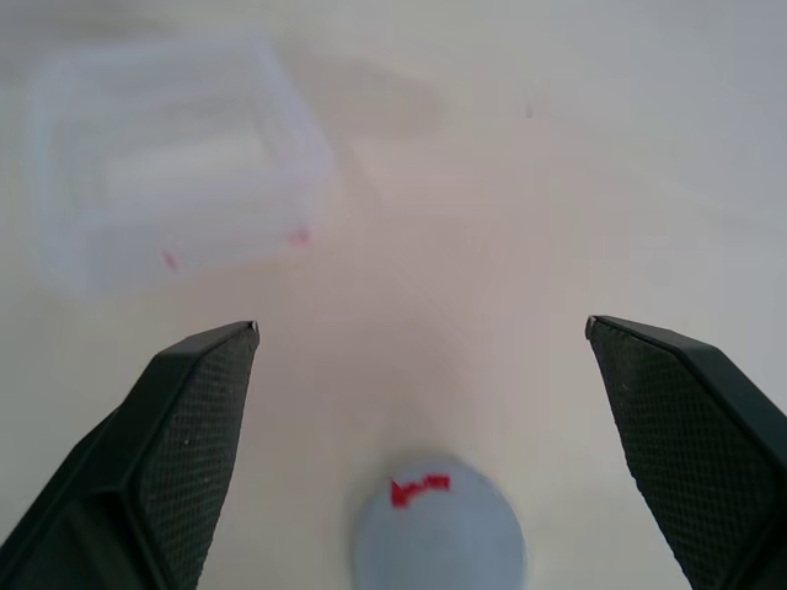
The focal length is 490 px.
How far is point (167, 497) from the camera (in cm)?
6.2
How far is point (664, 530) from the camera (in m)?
0.075
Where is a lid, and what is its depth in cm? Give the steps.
Position in the image: (438, 536)
Edge pixels: (354, 523), (518, 523)
Size in pixels = 518 − 354 = 164 px
Physical size ≈ 4.8 cm
Depth = focal length × physical size ÷ size in pixels = 490 × 4.8 ÷ 164 = 14.3 cm
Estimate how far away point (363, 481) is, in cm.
14.7
